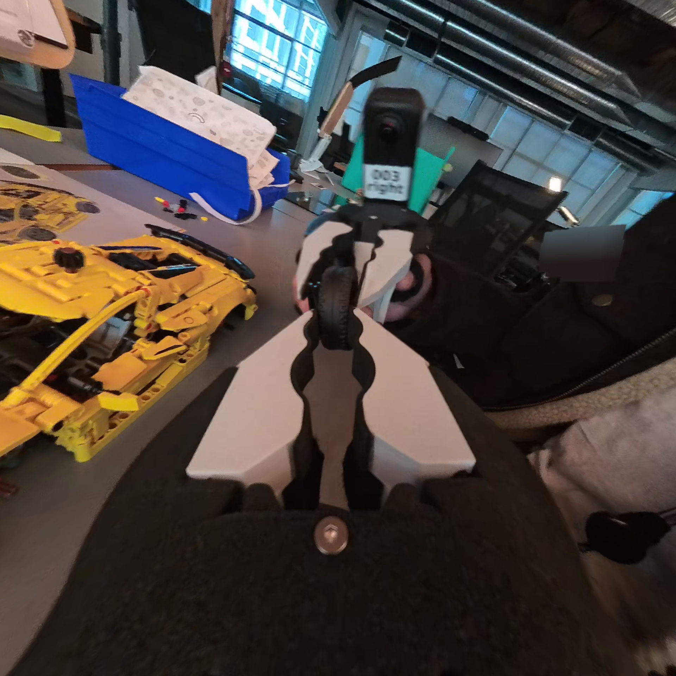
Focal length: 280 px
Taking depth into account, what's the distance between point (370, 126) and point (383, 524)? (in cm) 25.6 cm
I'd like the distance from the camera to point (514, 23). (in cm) 370.9 cm
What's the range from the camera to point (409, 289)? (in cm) 24.8 cm
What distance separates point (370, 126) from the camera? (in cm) 21.6 cm
